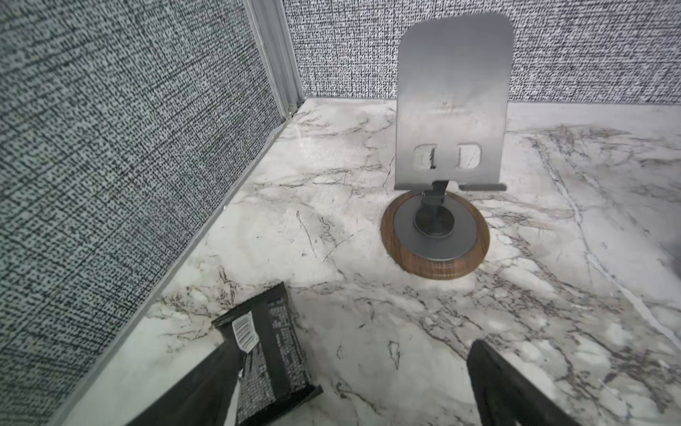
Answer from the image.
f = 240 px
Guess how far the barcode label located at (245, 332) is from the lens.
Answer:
~16.0 cm
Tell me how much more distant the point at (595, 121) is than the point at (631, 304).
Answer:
~12.6 cm
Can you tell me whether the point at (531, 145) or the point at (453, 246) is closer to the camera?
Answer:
the point at (453, 246)
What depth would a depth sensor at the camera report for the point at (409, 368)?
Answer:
~15.8 cm
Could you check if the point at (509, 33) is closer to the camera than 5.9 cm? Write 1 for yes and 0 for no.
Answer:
0
